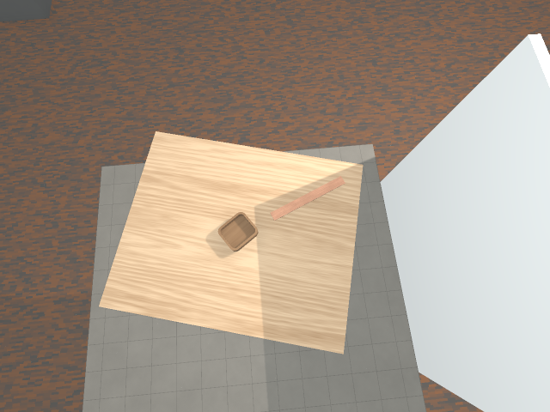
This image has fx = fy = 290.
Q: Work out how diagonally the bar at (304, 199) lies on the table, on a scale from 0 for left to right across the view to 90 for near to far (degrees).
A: 28
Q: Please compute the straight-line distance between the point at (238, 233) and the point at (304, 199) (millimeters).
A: 182
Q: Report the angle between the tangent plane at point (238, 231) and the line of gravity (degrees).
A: 90
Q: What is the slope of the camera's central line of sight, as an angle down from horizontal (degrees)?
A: 74
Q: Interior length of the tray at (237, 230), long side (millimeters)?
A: 67
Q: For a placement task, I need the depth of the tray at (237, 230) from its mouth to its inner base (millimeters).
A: 16
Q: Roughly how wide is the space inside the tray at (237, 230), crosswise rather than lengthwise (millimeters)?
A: 58
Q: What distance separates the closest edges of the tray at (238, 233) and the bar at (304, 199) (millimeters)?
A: 46
